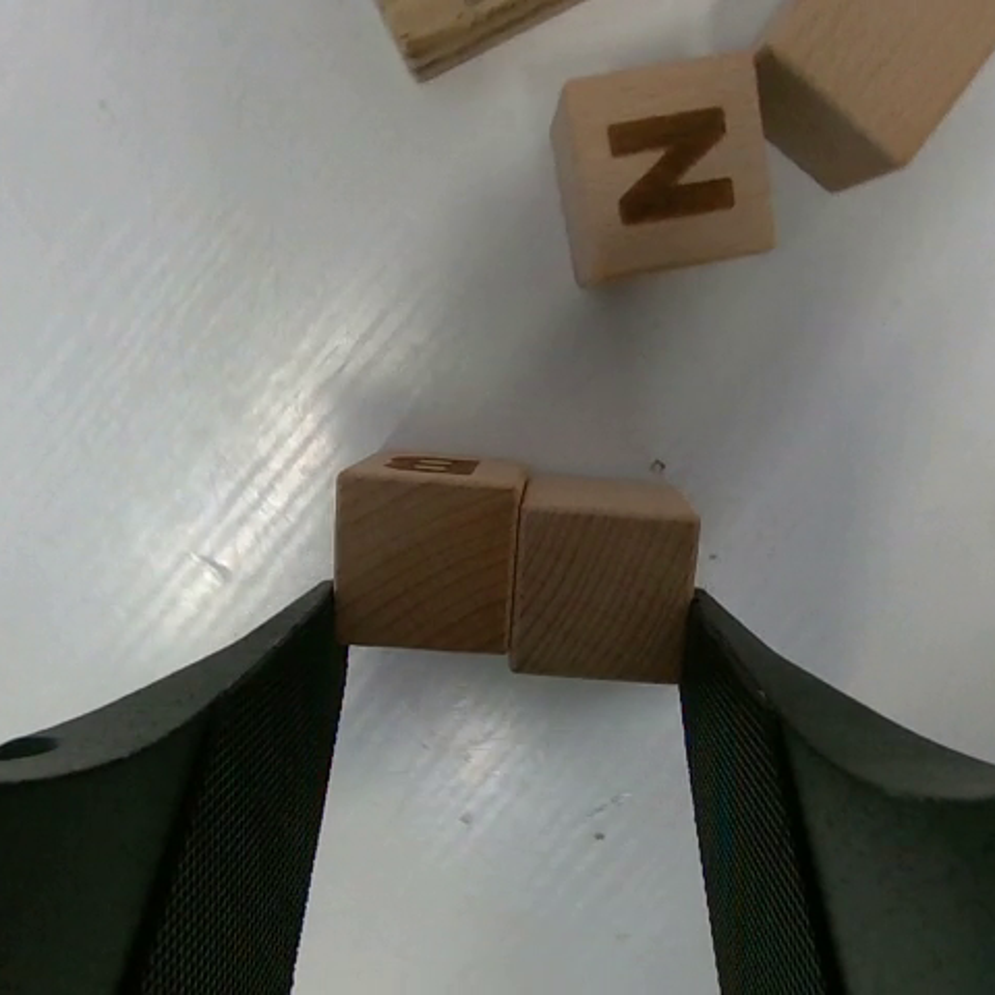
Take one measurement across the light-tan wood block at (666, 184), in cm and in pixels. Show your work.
Physical size ~ 2.9 cm
Edges: (646, 69), (680, 265)
Size in pixels = sqrt((680 - 646)**2 + (265 - 69)**2) = 199 px
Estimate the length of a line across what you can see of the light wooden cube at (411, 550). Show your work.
Physical size ~ 2.9 cm
Edges: (336, 546), (512, 557)
Size in pixels = sqrt((512 - 336)**2 + (557 - 546)**2) = 176 px
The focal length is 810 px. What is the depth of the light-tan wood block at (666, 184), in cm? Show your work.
Depth = focal length * physical size / size in pixels = 810 * 2.9 / 199 = 11.8 cm
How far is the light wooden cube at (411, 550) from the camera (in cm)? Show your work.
Depth = focal length * physical size / size in pixels = 810 * 2.9 / 176 = 13.3 cm
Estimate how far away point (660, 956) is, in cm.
19.1
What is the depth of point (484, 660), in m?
0.171
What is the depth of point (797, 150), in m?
0.148
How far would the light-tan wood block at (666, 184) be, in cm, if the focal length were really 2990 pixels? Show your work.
Depth = focal length * physical size / size in pixels = 2990 * 2.9 / 199 = 43.6 cm
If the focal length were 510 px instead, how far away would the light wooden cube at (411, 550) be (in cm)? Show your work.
Depth = focal length * physical size / size in pixels = 510 * 2.9 / 176 = 8.4 cm
